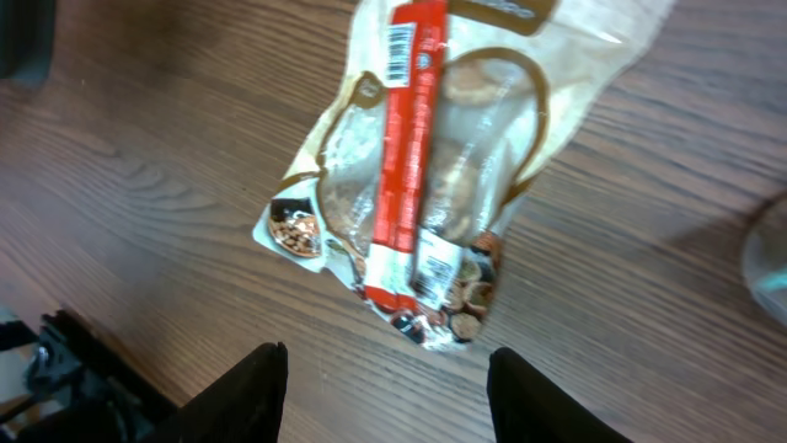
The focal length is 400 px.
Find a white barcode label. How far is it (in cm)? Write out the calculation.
Pixel: (438, 251)
Edges: (417, 267), (457, 273)
Apparent span = √((457 - 417)² + (273 - 267)²) = 40 px
Physical span ≈ 2.1 cm
Distance = focal length × physical span / apparent span = 400 × 2.1 / 40 = 21.0 cm
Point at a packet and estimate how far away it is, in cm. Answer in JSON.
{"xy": [523, 57], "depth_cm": 18.2}
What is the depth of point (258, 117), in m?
0.29
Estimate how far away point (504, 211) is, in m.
0.21
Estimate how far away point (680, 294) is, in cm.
19.0
